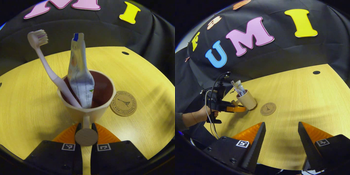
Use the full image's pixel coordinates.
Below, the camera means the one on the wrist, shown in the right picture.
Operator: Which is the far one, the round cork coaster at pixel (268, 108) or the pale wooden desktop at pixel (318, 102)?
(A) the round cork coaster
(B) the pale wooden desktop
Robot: A
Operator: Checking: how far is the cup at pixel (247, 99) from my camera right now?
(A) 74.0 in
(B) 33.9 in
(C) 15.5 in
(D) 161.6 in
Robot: C
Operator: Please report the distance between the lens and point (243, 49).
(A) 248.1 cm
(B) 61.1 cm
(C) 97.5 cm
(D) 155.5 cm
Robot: B
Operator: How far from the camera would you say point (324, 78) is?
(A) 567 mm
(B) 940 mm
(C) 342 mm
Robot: C
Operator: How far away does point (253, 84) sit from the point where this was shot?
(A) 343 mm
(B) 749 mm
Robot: B
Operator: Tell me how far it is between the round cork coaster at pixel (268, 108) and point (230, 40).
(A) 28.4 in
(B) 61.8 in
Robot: A
